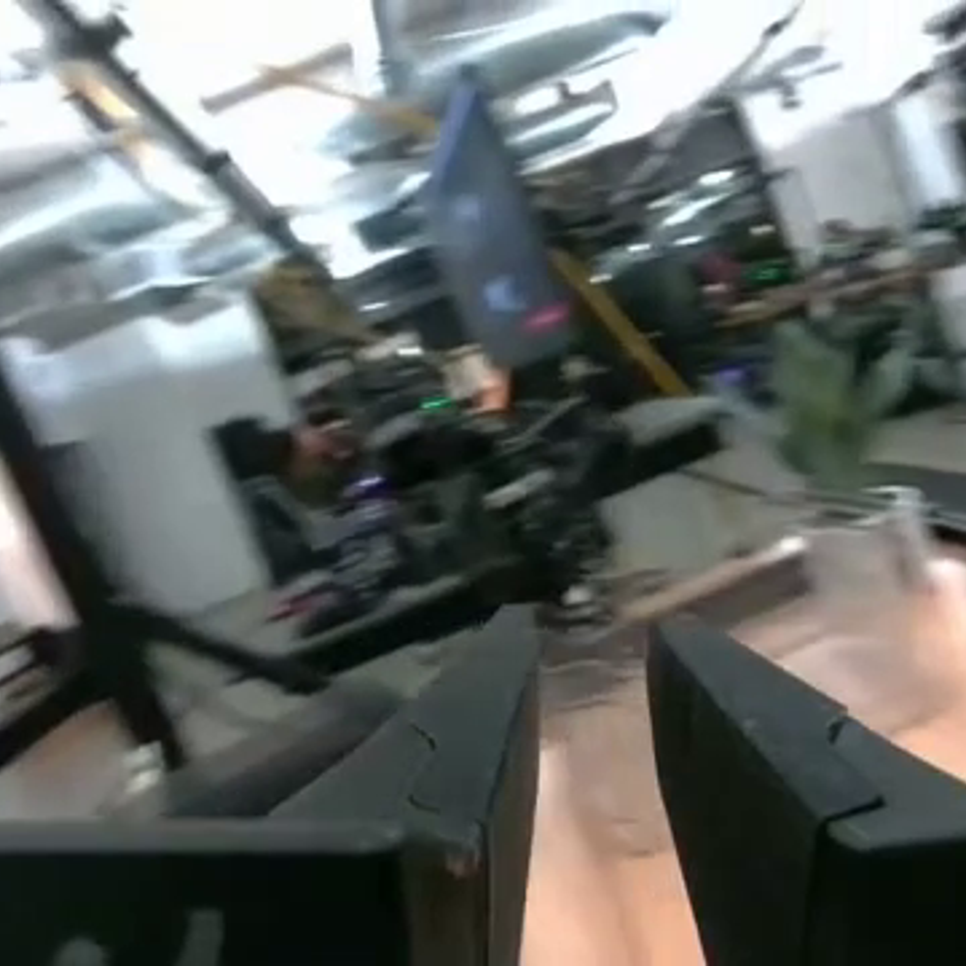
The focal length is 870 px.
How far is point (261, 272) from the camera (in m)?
5.07
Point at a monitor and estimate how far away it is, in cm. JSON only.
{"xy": [511, 293], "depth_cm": 131.8}
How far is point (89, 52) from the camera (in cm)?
240.0
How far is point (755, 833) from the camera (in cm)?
7.2
